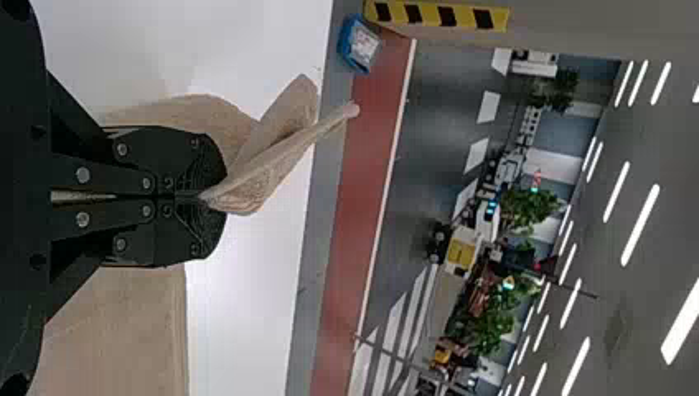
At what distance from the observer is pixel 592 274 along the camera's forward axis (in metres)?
6.68

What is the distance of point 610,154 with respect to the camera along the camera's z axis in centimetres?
858.3

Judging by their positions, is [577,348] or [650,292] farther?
[577,348]

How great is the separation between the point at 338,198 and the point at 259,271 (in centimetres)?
229.2

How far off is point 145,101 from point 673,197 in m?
5.78

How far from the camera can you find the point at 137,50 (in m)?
0.30

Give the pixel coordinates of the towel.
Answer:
(269, 155)

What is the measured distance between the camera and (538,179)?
12261 mm

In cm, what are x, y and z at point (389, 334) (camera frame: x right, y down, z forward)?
(55.9, 191.4, 495.7)

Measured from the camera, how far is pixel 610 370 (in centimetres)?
446.6

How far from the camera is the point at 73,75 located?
0.27 metres

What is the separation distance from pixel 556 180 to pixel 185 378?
1391.4cm

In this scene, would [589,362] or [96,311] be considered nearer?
[96,311]

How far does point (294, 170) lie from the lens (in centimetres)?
54.7

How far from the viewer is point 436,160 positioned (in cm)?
459.0

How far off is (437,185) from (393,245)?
141.2 centimetres

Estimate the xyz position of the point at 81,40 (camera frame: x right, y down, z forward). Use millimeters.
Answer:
(-202, -118, 267)

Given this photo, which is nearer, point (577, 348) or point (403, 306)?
point (403, 306)
